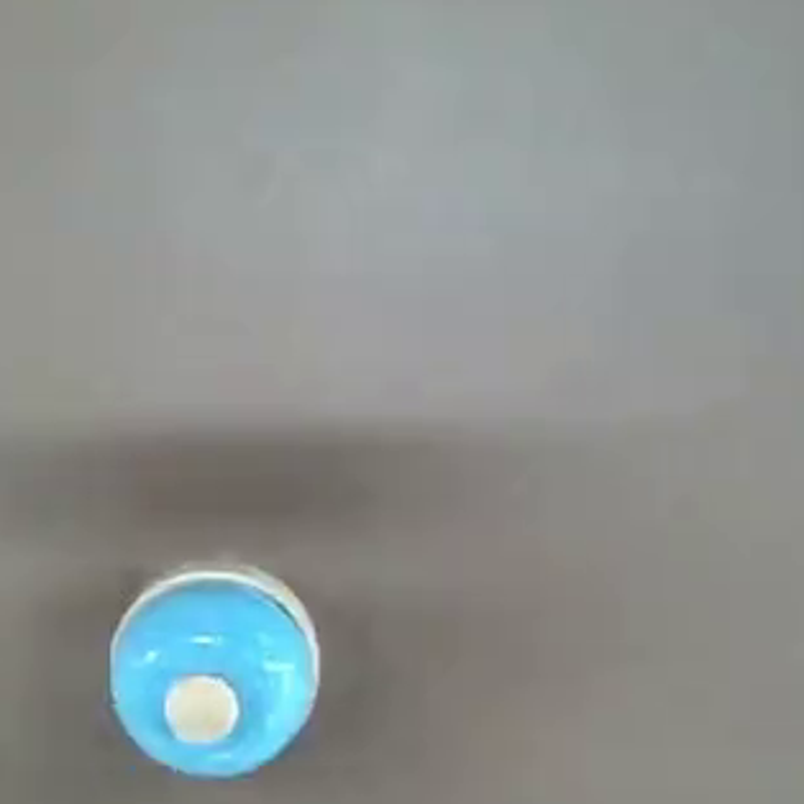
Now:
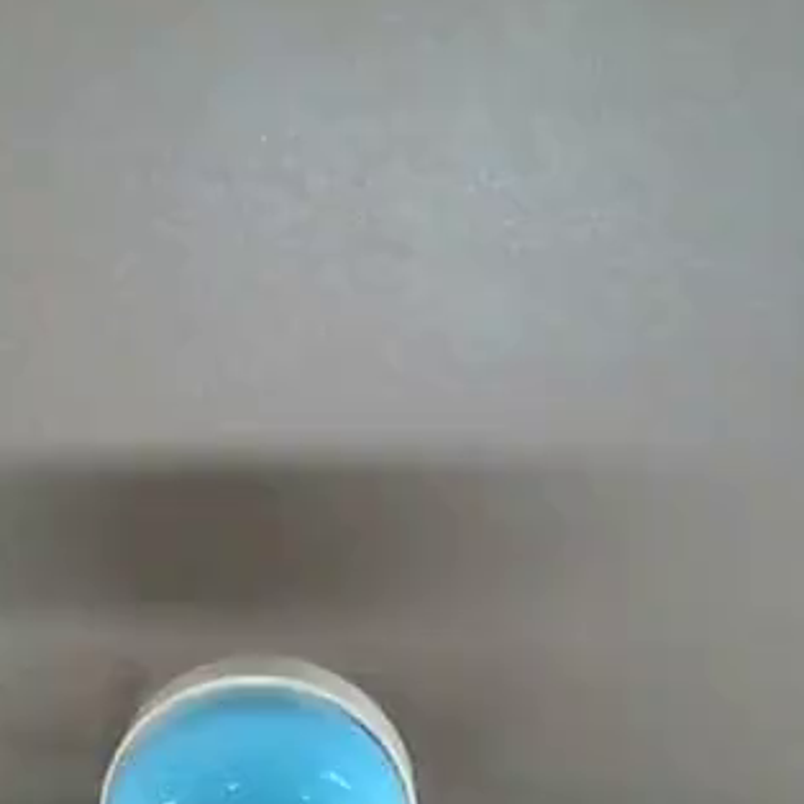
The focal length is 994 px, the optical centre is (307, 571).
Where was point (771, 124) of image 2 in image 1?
[542, 218]
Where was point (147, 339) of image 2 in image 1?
[141, 354]
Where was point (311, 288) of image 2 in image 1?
[247, 322]
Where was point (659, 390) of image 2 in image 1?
[473, 389]
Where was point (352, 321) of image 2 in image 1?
[273, 343]
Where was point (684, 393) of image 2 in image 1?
[489, 391]
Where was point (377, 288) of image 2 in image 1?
[290, 322]
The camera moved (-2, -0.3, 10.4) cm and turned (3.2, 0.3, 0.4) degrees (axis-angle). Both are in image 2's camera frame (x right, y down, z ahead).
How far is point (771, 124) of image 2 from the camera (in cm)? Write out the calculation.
Match in image 1: (542, 218)
Lens distortion: small
Corrected for the turn = (542, 218) rotated by (-3.2, -0.3, -0.4) degrees = (530, 278)
Shift in x = 530 - 771 = -241 px
Pixels from centre = 530 - 307 = 223 px
Depth = (focal length * move right - pixels from centre * move ahead) / shift = (994 * (-2) - 223 * 10.4) / (-241) = (-1988 - 2319.2) / (-241) = -4307.2 / (-241) = 17.9 cm
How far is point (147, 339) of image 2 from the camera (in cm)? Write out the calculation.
Match in image 1: (141, 354)
Lens distortion: small
Corrected for the turn = (141, 354) rotated by (-3.2, -0.3, -0.4) degrees = (136, 413)
Shift in y = 413 - 339 = 74 px
Pixels from centre = 413 - 571 = -158 px
Depth = (focal length * move down - pixels from centre * move ahead) / shift = (994 * (-0.3) - (-158) * 10.4) / 74 = (-298.2 - (-1643.2)) / 74 = 1345 / 74 = 18.2 cm
